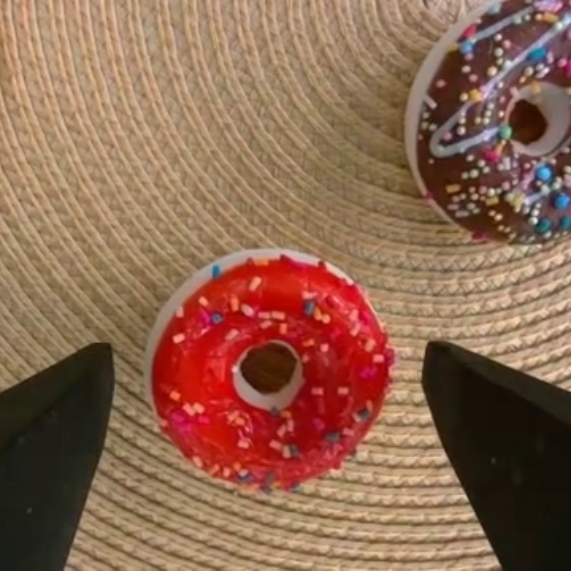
Input: Range to the chocolate donut at pixel <536, 105> (cm)? Tell me briefly.
Output: I'd say 10.6 centimetres.
Input: Work out how much the end effector should move sideways and vertically to point at the chocolate donut at pixel <536, 105>. In cm, please. Tell me briefly.
Output: Go 5.2 centimetres to the right and 5.3 centimetres up.
Input: From the fingertips, how would one move along the gripper's axes to arrive at the tiny red donut at pixel <268, 298> (cm)? Tell me briefly.
Output: 0.4 centimetres to the left, 1.8 centimetres up and 0.3 centimetres back from the fingertips.
